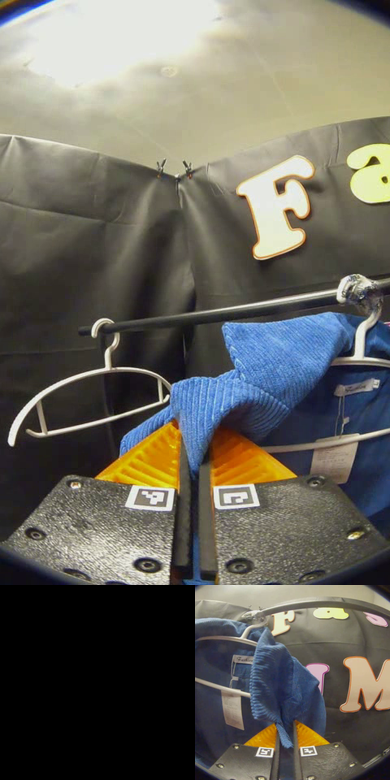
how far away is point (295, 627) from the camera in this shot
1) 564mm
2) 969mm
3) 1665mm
1
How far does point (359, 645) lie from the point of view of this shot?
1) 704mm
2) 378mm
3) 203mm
2
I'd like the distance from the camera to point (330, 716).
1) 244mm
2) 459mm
2
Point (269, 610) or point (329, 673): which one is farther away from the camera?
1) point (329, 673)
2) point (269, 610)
1
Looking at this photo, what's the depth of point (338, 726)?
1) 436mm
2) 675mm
1
